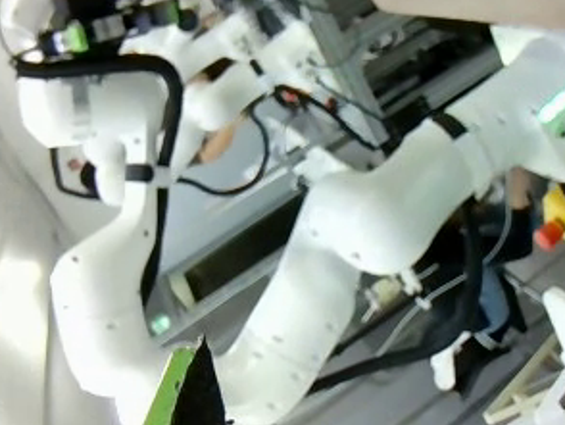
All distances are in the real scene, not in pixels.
Kindly provide the distance between the point at 498,137 and the point at 291,0. approx. 116 cm
Based on this photo, what's the distance between the point at 373,89 and the point at 316,124? approx. 22 cm
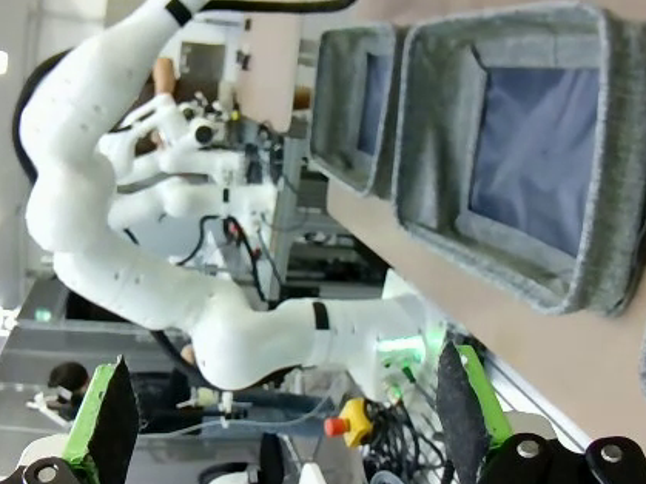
Kindly provide the distance between the point at 53,305 and the point at 372,315. approx. 477 cm
Based on this photo, what's the distance between the point at 292,338 and the point at 5,62? approx. 471 cm
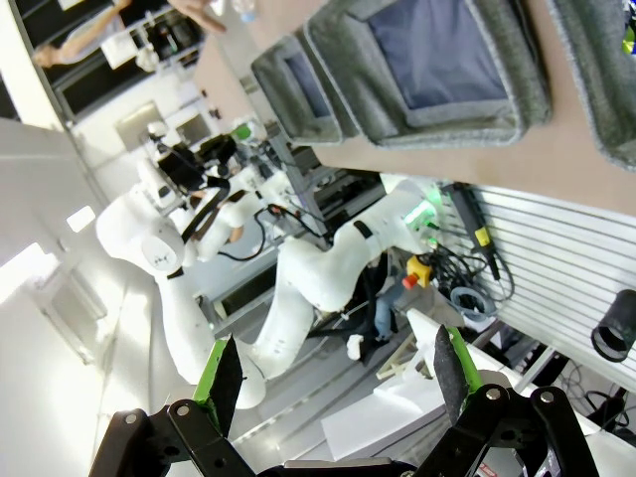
Kindly provide the distance between the point at 314,420 and the point at 155,88. approx. 555 cm
Based on this photo, what's the distance between the point at 212,80 and the point at 620,133? approx. 220 cm
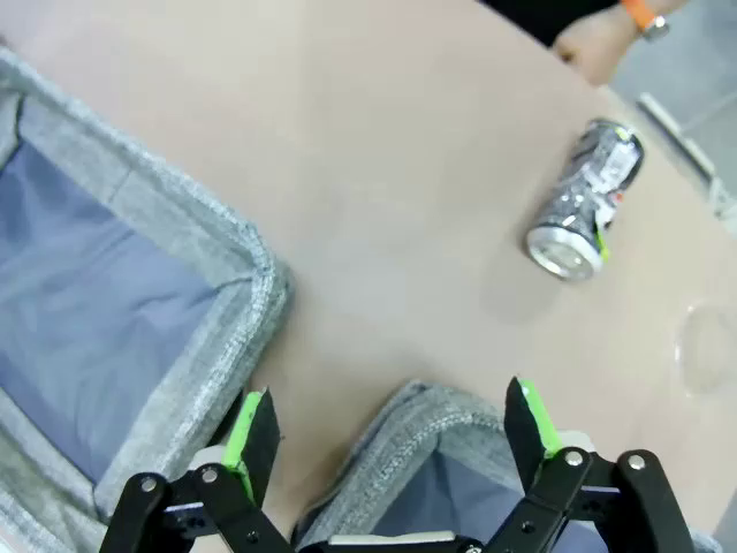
Kindly provide the distance between the point at 147,305 and the point at 205,46. approx. 19 cm
Based on this photo, what's the distance between the point at 522,43 and the point at 93,92? approx. 34 cm
